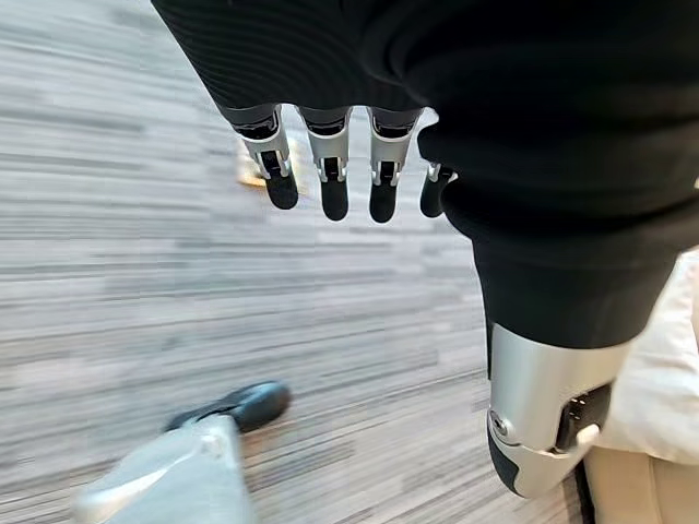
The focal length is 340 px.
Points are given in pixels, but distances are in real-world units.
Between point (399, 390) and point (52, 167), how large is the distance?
691 mm

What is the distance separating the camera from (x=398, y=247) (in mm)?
768

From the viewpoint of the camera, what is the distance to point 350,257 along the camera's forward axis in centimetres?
70.5

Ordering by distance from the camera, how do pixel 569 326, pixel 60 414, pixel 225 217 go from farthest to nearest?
pixel 225 217 → pixel 60 414 → pixel 569 326

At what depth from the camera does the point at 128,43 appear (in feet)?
1.845

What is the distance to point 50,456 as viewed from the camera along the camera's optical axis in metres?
0.435

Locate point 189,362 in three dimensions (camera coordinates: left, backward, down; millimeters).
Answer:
(262, -531, 129)

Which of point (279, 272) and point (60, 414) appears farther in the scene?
point (279, 272)

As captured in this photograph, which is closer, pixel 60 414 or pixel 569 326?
pixel 569 326

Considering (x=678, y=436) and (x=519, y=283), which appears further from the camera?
(x=678, y=436)

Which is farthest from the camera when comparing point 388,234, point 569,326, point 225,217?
point 388,234

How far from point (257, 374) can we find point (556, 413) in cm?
57.1

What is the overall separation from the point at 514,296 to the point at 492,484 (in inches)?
36.18

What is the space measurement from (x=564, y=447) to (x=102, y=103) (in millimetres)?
707

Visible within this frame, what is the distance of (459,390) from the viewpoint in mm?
789

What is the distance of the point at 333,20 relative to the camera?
0.060 m

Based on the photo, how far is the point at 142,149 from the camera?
54.6 cm

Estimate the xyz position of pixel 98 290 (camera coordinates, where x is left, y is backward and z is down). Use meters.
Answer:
(0.371, -0.490, 0.016)

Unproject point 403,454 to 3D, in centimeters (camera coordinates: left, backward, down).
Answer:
(-9.4, -69.1, 35.5)

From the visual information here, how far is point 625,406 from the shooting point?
64.9 centimetres

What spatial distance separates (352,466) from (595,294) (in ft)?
2.223

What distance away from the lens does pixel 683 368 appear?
0.605 m

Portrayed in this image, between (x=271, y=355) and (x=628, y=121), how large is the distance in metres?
0.602
